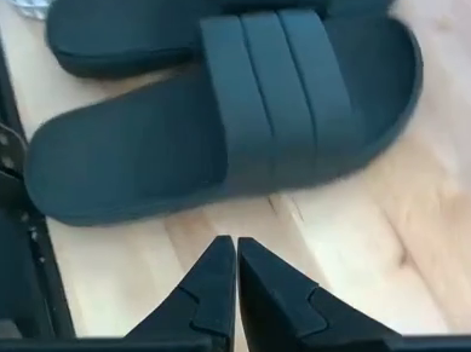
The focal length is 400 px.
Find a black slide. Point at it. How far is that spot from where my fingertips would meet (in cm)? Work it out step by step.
Where the fingertips would meet: pixel (244, 254), depth ≈ 10.9 cm
Black slide: pixel (271, 120), depth ≈ 19.1 cm
Ahead = object depth − fingertip depth = 19.1 − 10.9 = 8.2 cm
Right of the fingertips ≈ 2.1 cm
Down from the fingertips ≈ -5.1 cm
Straight-line distance = √(ahead² + right² + down²) = √(8.2² + 2.1² + (-5.1)²) = 9.9 cm
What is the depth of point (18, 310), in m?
0.23
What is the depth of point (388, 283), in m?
0.21
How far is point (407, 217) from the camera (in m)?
0.22
